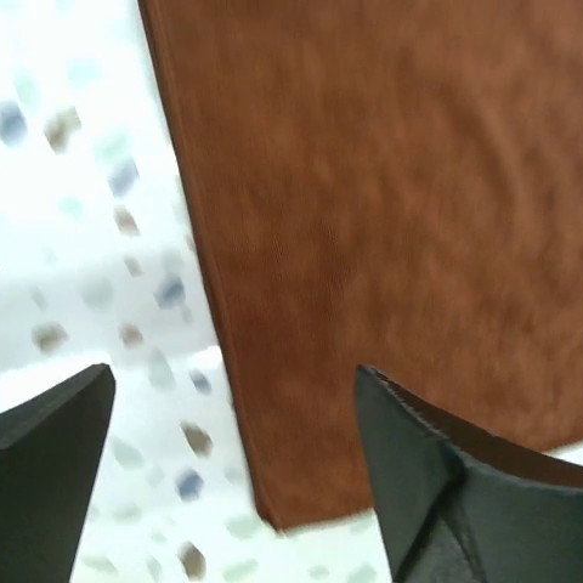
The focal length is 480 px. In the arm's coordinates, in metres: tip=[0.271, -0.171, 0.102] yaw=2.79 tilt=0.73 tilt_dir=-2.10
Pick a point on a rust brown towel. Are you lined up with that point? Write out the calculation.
Rust brown towel: at (411, 175)
Spot straight below the gripper: (210, 321)
Error right in the image ≈ 0.102 m
Error up in the image ≈ 0.074 m
Image right, in the arm's axes = (cos(yaw), sin(yaw)) = (cos(2.79), sin(2.79)) = (-0.939, 0.344)
Image up, in the arm's axes = (-sin(yaw), cos(yaw)) = (-0.344, -0.939)
Move = error right × image right + error up × image up = 0.102 × (-0.939, 0.344) + 0.074 × (-0.344, -0.939) = (-0.121, -0.034) m
Target = tip + move = (0.271, -0.171) + (-0.121, -0.034) = (0.150, -0.205) m
Length of the move = √((-0.121)² + (-0.034)²) = 0.126 m
Lined up (within 0.02 m)? 0.126 ≥ 0.02, so no
